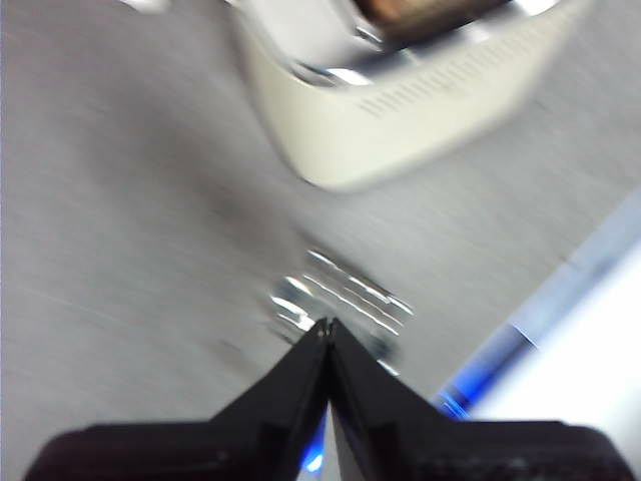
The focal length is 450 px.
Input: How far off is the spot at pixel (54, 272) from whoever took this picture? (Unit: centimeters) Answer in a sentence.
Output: The camera sees the spot at pixel (54, 272) at a depth of 41.3 cm.
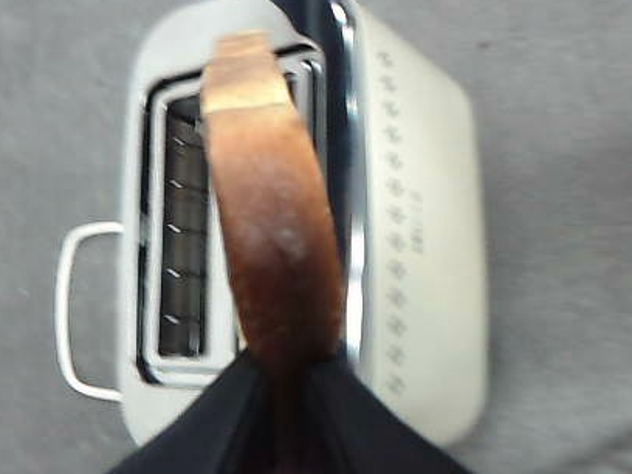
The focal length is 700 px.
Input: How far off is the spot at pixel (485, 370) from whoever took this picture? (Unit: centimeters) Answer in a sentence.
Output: The camera sees the spot at pixel (485, 370) at a depth of 44.4 cm.
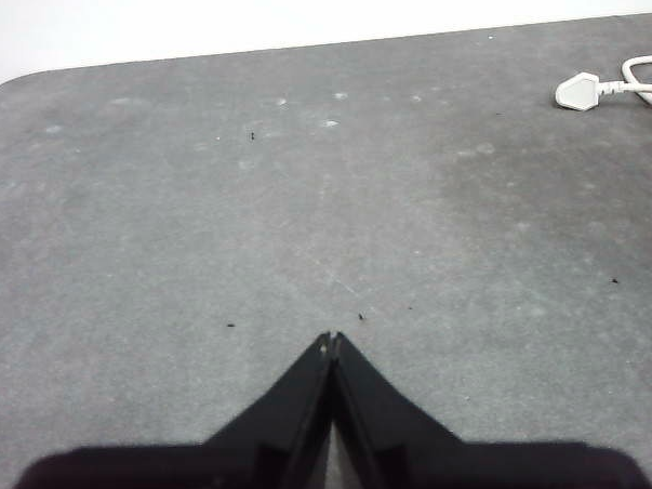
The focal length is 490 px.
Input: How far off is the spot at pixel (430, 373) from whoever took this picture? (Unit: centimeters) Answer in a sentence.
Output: The camera sees the spot at pixel (430, 373) at a depth of 23.7 cm.
